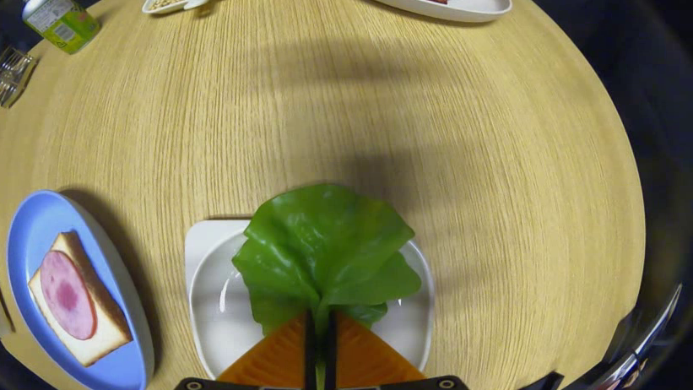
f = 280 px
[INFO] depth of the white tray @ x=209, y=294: 140 millimetres
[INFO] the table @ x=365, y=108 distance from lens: 173 millimetres
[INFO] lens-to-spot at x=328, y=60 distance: 176 millimetres
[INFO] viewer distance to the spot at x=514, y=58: 182 millimetres
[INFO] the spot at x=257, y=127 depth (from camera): 169 millimetres
